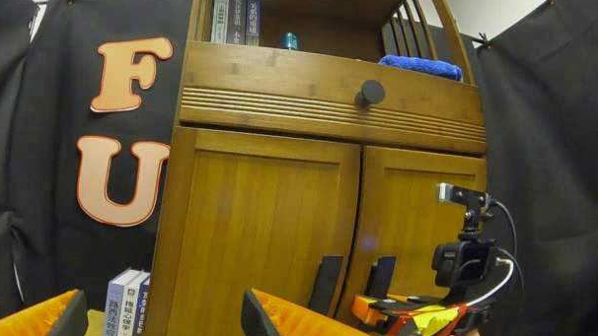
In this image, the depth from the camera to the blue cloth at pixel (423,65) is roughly 572 mm.
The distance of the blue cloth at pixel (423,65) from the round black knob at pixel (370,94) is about 207 mm.
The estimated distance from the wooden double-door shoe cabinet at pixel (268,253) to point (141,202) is 675 mm.
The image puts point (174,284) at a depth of 395 mm.
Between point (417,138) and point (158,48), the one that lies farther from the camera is point (158,48).
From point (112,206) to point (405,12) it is 1203 mm.
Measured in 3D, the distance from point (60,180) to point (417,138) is 1059 mm.
